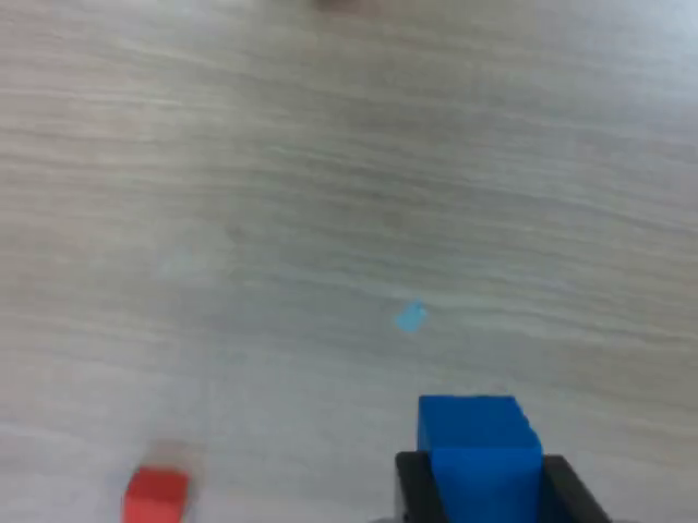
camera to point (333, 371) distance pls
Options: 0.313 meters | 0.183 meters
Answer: 0.313 meters
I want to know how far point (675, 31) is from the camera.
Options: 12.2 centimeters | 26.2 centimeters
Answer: 26.2 centimeters
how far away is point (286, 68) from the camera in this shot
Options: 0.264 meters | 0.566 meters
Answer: 0.264 meters
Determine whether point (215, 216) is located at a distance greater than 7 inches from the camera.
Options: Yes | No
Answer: Yes
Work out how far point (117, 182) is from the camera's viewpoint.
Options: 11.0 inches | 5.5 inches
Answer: 11.0 inches
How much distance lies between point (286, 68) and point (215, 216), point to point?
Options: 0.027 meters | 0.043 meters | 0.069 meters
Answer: 0.069 meters
